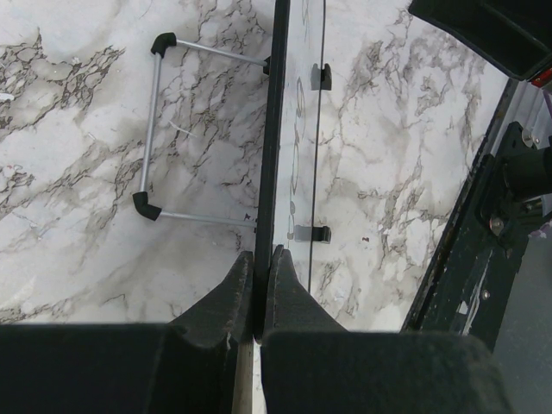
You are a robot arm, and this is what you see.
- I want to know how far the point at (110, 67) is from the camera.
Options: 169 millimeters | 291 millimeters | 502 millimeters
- 291 millimeters
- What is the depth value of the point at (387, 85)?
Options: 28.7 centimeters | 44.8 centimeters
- 44.8 centimeters
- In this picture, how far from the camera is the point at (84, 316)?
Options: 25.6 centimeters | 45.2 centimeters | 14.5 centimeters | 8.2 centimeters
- 25.6 centimeters
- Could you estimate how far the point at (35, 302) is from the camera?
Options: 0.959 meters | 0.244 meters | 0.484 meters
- 0.244 meters
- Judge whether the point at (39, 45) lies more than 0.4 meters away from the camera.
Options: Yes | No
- No
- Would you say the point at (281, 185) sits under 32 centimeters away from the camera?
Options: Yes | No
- Yes
